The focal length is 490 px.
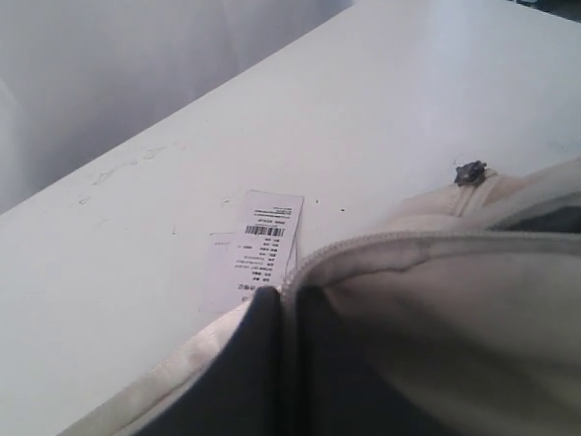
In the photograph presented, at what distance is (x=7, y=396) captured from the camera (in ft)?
1.043

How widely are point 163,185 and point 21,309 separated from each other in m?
0.147

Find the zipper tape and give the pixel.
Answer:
[285,291]

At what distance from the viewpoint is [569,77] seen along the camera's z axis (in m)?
0.481

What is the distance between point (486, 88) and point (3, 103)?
45.2 centimetres

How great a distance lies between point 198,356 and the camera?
307 millimetres

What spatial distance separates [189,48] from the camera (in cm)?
52.4

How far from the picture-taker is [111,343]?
1.097 ft

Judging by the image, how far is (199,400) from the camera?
0.073 metres

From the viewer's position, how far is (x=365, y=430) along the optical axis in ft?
0.212

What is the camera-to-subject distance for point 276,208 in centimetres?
40.0

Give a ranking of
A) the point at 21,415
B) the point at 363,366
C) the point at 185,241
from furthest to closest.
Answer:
the point at 185,241 > the point at 21,415 > the point at 363,366

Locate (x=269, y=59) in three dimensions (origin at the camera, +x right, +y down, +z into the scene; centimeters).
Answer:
(-2.4, -18.6, 56.5)

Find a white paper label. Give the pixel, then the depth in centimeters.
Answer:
[262, 244], 37.5 centimeters

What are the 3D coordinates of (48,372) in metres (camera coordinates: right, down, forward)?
(-0.159, 0.101, 0.326)

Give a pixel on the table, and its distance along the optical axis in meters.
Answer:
(164,175), 0.444 meters

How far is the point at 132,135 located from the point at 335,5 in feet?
1.058

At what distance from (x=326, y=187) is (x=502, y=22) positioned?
0.332m

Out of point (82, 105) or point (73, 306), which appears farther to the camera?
point (82, 105)

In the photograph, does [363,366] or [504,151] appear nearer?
[363,366]
